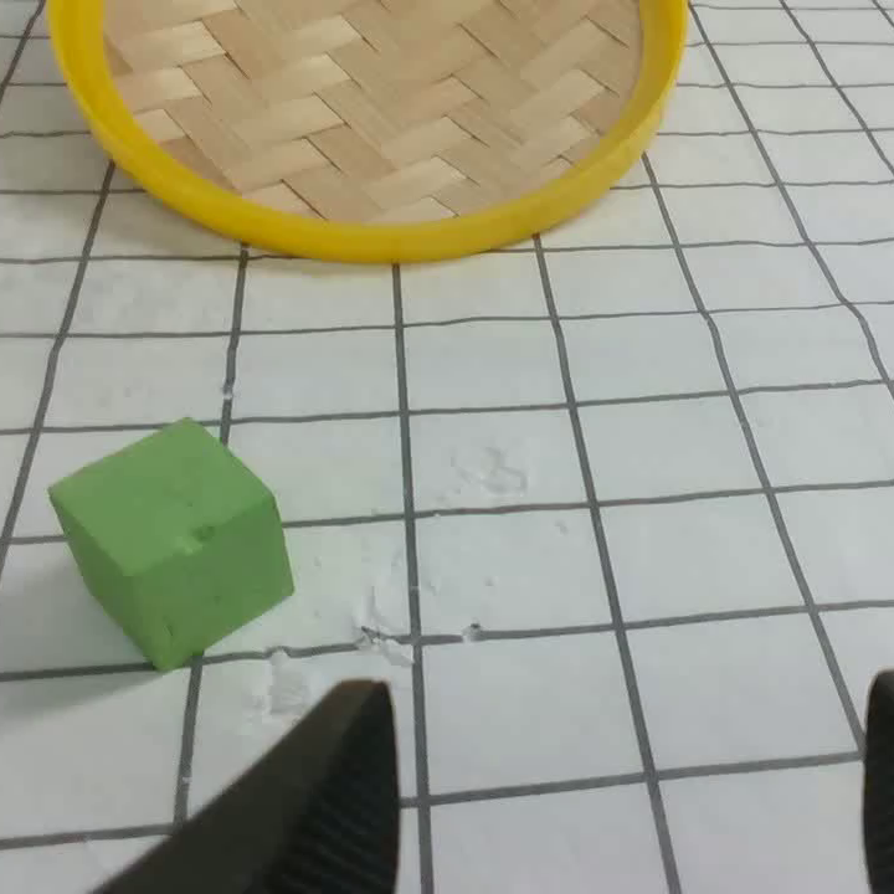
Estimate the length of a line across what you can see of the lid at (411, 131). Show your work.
True span: about 17.8 cm
Opposite edges: (92, 131), (654, 131)
Span in pixels = 654 - 92 = 562 px
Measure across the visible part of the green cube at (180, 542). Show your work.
True span: about 4.6 cm
Opposite edges: (127, 445), (230, 633)
Span in pixels = sqrt((230 - 127)^2 + (633 - 445)^2) = 214 px
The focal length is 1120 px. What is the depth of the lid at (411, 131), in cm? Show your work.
Distance = focal length * true span / span in pixels = 1120 * 17.8 / 562 = 35.5 cm
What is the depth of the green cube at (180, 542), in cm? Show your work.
Distance = focal length * true span / span in pixels = 1120 * 4.6 / 214 = 24.1 cm
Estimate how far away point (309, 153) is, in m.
0.380
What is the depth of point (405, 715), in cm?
23.9
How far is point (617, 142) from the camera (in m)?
0.371
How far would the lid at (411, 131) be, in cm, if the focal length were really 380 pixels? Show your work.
Distance = focal length * true span / span in pixels = 380 * 17.8 / 562 = 12.0 cm
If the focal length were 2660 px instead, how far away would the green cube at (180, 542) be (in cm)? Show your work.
Distance = focal length * true span / span in pixels = 2660 * 4.6 / 214 = 57.2 cm
